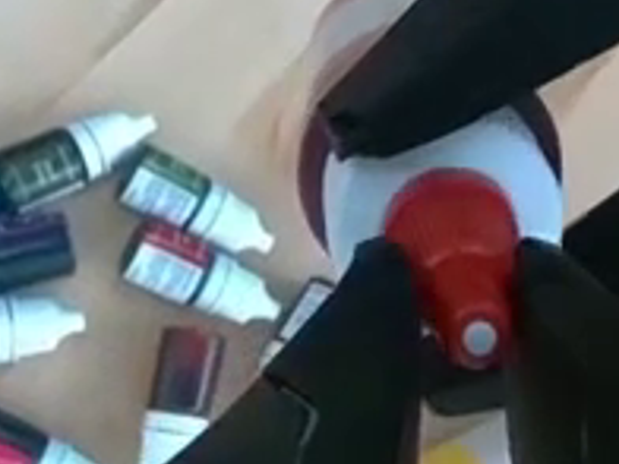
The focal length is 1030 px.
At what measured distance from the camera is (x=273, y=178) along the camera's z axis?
0.330 metres

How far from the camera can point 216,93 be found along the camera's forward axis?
1.078ft

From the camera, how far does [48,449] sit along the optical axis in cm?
28.1

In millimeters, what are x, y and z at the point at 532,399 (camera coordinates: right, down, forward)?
(19, 14, 88)

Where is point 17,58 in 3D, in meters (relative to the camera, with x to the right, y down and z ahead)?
(-0.087, -0.052, 0.310)

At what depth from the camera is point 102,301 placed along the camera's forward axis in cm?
30.6

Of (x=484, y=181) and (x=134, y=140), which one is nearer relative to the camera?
(x=484, y=181)

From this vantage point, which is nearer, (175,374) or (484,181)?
(484,181)

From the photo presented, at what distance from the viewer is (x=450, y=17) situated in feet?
0.344

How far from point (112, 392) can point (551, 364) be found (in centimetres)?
23.5

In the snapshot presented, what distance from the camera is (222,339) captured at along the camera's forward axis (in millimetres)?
302

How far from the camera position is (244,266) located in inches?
12.17

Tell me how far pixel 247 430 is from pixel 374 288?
0.091 ft

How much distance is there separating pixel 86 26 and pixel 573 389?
0.879 feet

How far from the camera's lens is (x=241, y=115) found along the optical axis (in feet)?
1.083

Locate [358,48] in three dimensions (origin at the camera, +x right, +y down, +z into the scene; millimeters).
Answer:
(6, -21, 118)

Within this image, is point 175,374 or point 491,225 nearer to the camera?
point 491,225

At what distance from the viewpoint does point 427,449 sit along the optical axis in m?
0.325

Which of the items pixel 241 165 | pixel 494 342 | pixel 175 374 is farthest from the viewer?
pixel 241 165

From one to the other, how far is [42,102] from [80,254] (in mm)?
47

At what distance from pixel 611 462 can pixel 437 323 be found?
0.033m

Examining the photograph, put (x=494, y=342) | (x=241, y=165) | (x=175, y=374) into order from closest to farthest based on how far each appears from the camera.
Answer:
(x=494, y=342) < (x=175, y=374) < (x=241, y=165)

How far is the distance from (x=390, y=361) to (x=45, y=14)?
0.263m
